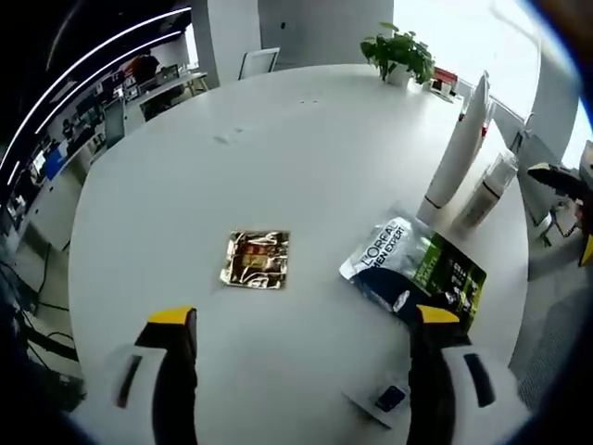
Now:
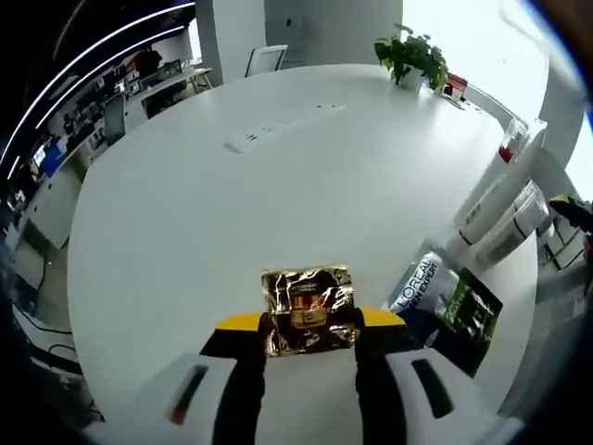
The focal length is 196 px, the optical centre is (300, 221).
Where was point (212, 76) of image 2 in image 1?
[208, 80]
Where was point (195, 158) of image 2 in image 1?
[189, 151]
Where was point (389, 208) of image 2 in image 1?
[357, 181]
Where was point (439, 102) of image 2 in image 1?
[427, 96]
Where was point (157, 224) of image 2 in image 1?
[153, 205]
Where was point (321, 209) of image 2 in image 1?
[293, 184]
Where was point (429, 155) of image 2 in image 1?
[405, 139]
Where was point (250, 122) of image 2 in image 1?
[239, 119]
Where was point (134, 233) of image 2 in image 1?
[133, 214]
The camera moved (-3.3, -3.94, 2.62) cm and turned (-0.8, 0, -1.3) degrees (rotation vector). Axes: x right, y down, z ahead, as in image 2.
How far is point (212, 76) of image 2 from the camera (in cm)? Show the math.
In image 1: (208, 80)
Lens distortion: too large to triangulate
Depth by eye: about 191.5 cm
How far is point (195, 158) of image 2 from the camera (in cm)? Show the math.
In image 1: (189, 151)
Lens distortion: too large to triangulate
Depth by eye: about 30.4 cm
